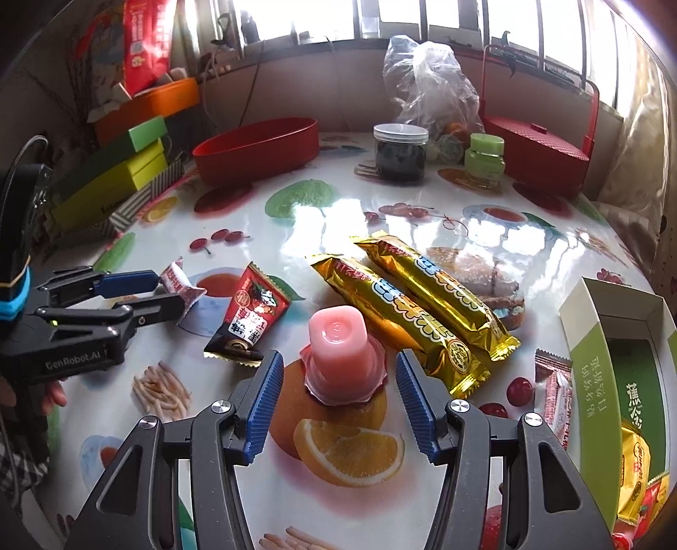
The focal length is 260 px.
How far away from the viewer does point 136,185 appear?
1.079 ft

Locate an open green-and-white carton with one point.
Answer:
[609, 339]

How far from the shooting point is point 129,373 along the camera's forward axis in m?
0.143

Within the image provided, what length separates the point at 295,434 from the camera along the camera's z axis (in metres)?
0.117

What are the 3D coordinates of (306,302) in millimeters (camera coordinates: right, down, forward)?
(-21, 10, 176)

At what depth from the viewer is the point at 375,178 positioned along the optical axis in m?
0.300

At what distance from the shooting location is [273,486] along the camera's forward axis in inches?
3.86

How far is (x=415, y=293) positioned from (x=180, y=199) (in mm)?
366

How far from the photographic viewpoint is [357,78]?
415mm

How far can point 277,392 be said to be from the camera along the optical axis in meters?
0.107

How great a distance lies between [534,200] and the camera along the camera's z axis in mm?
259

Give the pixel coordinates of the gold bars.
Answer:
(423, 305)

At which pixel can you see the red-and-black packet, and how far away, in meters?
[250, 315], 0.145 meters

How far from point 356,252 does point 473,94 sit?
348mm

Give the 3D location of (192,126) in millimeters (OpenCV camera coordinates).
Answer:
(-364, -408, 489)

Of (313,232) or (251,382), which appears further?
(313,232)

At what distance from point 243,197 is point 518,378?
33.3 centimetres

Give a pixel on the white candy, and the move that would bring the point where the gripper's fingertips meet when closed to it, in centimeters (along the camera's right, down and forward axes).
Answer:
(182, 281), offset (-11.9, -4.1, 4.4)

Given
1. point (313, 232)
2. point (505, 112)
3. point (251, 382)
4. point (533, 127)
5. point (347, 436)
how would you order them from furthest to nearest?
1. point (505, 112)
2. point (533, 127)
3. point (313, 232)
4. point (347, 436)
5. point (251, 382)

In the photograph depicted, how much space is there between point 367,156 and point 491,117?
0.245 m

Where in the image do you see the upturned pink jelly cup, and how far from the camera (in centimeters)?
[339, 356], 10.5 centimeters
